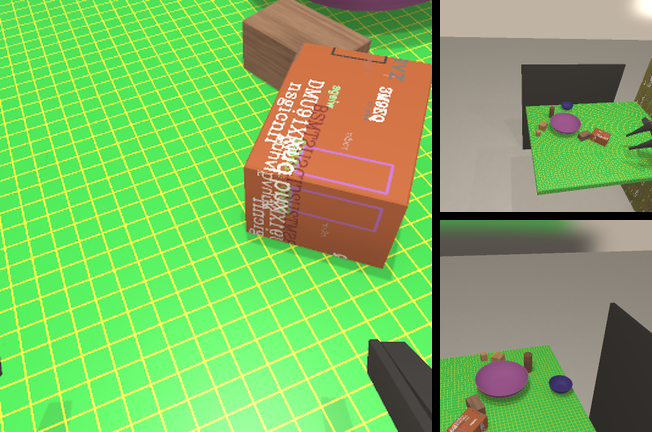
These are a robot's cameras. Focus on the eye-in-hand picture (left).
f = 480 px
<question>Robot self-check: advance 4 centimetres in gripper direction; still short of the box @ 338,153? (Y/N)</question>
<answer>Y.</answer>
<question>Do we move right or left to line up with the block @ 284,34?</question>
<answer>right</answer>
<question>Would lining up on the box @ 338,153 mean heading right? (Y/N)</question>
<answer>Y.</answer>
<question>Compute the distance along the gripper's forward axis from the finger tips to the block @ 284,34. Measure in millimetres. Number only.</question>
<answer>180</answer>
